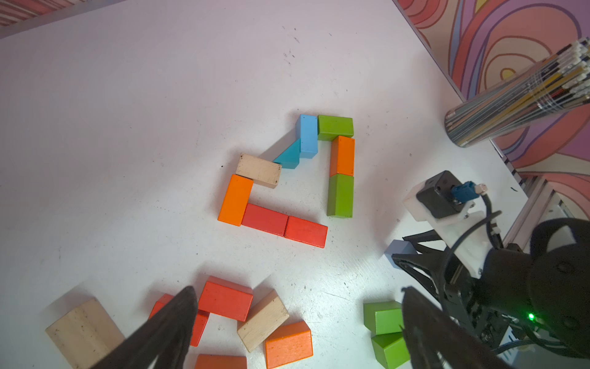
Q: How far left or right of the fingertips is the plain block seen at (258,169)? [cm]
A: left: 5.1 centimetres
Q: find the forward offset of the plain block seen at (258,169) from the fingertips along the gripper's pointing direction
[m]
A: approx. 0.198 metres
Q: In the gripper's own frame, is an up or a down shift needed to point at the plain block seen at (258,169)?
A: down
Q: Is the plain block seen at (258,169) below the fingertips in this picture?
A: no
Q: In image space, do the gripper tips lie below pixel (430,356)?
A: no
